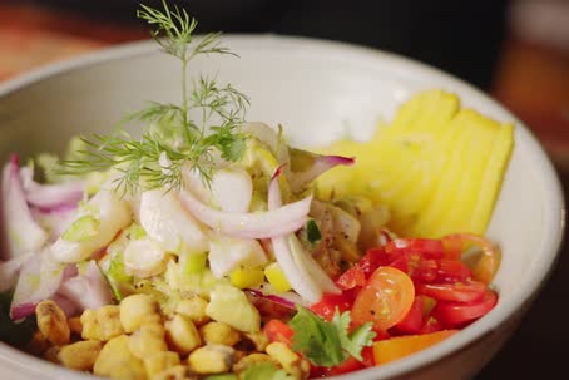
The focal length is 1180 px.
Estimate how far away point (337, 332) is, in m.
0.316
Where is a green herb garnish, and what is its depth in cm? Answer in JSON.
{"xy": [328, 337], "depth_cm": 31.4}
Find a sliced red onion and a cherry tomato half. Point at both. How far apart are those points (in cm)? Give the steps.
Sliced red onion: at (297, 258), depth ≈ 33.0 cm
Cherry tomato half: at (464, 310), depth ≈ 33.7 cm
Difference in the image plane ≈ 5.1 cm
Depth difference = 33.7 - 33.0 = 0.7 cm
Distance = sqrt(difference in the image plane^2 + depth difference^2) = sqrt(5.1^2 + 0.7^2) = 5.1 cm
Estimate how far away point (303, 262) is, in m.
0.331
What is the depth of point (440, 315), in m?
0.341
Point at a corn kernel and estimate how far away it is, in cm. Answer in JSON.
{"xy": [119, 361], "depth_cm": 31.1}
